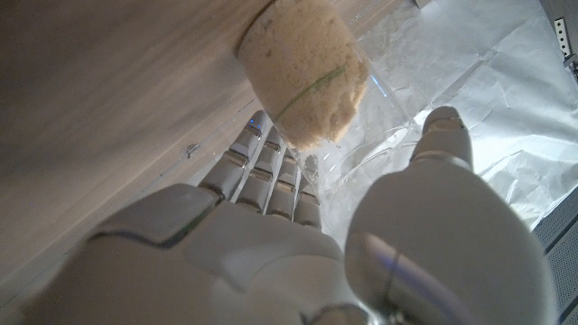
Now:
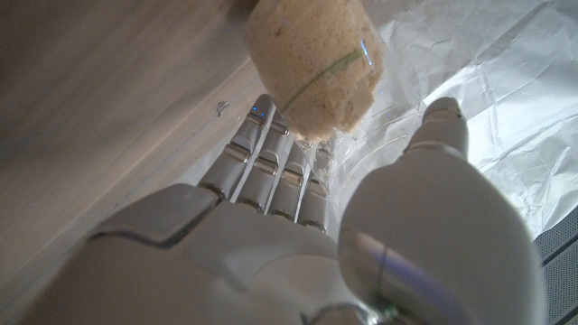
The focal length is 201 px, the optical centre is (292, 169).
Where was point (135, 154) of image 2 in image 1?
[90, 204]
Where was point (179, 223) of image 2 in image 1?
on the gripper
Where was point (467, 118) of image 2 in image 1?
hidden
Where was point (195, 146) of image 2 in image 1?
[165, 184]
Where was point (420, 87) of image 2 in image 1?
[386, 126]
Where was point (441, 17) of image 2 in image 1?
[399, 68]
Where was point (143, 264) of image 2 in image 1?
on the gripper
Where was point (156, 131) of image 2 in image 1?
[115, 181]
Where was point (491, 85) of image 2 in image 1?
hidden
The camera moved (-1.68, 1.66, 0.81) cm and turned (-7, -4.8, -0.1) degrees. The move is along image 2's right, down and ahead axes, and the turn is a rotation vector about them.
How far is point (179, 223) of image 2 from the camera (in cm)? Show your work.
In image 1: it moves with the camera, so can't triangulate
Estimated depth ~ 6.3 cm
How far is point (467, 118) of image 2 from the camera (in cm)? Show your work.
In image 1: hidden, so can't triangulate
Estimated depth ~ 51.6 cm
